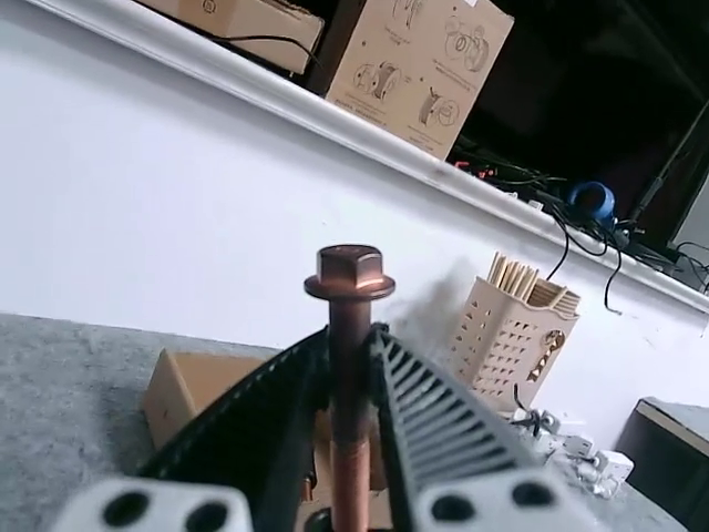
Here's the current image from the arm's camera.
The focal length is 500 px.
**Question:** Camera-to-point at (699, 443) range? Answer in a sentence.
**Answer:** The depth is 43 inches.

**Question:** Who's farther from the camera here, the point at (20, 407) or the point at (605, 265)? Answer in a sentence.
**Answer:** The point at (605, 265) is more distant.

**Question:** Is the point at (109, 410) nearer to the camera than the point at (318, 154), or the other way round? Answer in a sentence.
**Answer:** That would be the point at (109, 410).

